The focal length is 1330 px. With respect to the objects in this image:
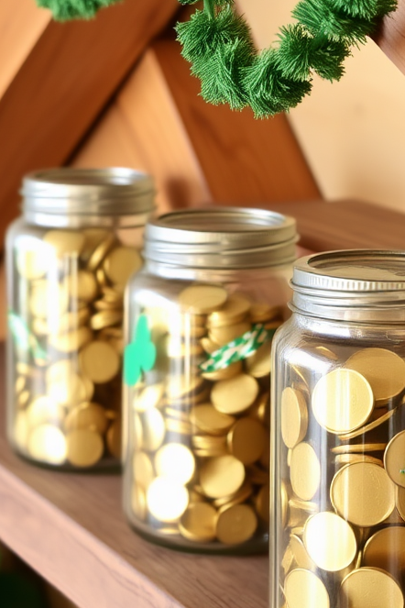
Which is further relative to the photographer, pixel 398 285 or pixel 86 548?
pixel 86 548

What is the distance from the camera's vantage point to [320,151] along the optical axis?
4.25 ft

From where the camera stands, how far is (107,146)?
1.46 m

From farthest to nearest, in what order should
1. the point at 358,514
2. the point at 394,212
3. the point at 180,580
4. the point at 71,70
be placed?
the point at 71,70, the point at 394,212, the point at 180,580, the point at 358,514

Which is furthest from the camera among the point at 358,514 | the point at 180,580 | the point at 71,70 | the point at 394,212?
the point at 71,70

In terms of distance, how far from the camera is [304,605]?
28.1 inches

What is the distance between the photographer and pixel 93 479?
3.62 feet

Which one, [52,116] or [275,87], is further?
[52,116]

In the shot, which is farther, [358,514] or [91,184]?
[91,184]

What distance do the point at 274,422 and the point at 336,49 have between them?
213 mm

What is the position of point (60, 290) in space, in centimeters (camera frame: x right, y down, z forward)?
(-12, -1, 111)

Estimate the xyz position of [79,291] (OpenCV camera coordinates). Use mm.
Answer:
(-101, -11, 1105)

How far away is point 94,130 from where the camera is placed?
1485 mm

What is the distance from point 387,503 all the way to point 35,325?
1.67 ft

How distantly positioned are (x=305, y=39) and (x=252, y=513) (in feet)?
1.22

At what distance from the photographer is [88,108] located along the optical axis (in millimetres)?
1430

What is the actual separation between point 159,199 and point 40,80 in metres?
0.17

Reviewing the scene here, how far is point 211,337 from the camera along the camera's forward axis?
2.99 feet

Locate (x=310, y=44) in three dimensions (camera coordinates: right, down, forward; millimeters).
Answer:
(55, -131, 672)

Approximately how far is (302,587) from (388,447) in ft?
0.31

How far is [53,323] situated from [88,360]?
45 mm

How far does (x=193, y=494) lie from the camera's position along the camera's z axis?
912 millimetres

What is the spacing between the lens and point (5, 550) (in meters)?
1.81
